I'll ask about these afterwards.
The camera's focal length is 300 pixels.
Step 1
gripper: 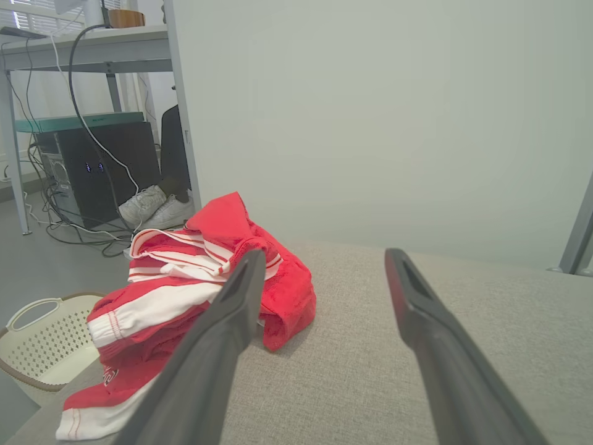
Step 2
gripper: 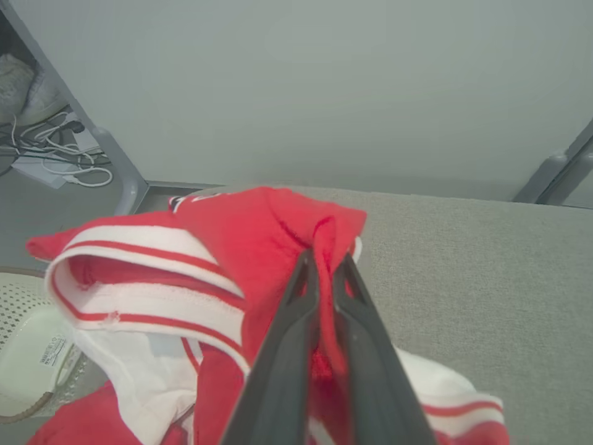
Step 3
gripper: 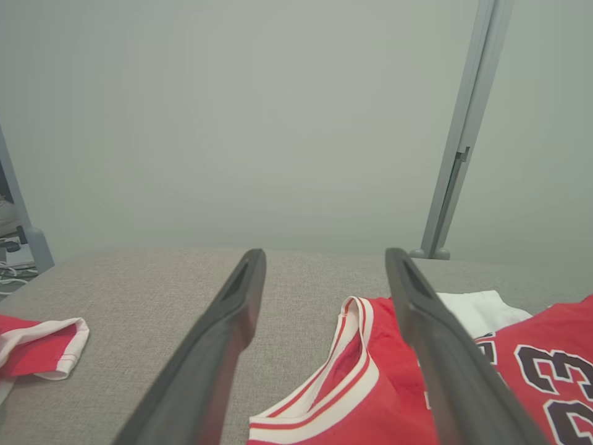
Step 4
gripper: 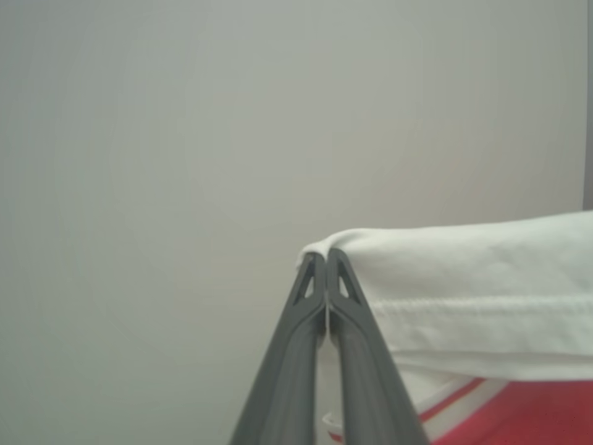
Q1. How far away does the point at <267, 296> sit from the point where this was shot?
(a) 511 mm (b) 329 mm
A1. (b)

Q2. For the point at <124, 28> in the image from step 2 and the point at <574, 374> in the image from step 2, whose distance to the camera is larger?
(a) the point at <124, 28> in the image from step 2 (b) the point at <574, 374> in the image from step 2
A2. (a)

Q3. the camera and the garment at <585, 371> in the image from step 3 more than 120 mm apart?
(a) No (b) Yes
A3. (b)

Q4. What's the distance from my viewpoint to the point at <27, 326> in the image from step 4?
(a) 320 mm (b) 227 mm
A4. (a)

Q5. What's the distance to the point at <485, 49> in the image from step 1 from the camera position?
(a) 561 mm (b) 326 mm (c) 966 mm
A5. (a)

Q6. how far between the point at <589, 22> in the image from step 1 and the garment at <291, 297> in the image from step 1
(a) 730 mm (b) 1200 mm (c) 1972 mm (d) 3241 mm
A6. (a)

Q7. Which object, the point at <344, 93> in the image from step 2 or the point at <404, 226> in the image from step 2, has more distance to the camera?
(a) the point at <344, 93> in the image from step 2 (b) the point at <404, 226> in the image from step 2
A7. (a)

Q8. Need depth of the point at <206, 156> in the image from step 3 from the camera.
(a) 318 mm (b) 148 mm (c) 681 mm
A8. (c)

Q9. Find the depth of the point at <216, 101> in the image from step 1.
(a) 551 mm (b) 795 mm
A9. (b)

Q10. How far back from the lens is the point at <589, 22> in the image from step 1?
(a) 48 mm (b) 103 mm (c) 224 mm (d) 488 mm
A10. (d)

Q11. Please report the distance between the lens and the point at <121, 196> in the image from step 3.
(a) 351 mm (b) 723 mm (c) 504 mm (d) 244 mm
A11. (b)

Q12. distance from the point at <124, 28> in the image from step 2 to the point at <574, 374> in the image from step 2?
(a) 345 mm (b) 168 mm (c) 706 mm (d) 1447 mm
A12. (c)

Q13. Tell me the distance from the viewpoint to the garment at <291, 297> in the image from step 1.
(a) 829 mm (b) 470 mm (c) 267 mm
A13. (c)

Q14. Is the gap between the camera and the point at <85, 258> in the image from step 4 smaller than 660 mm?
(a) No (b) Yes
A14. (b)

